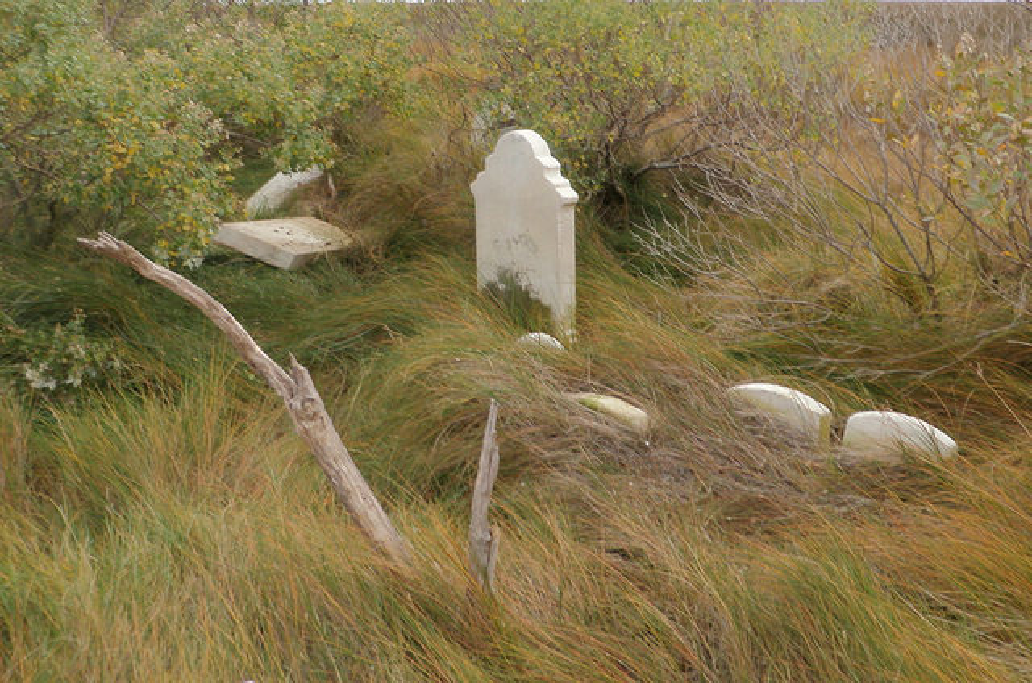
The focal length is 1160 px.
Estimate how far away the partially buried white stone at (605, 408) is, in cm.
464.1
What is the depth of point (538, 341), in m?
5.422
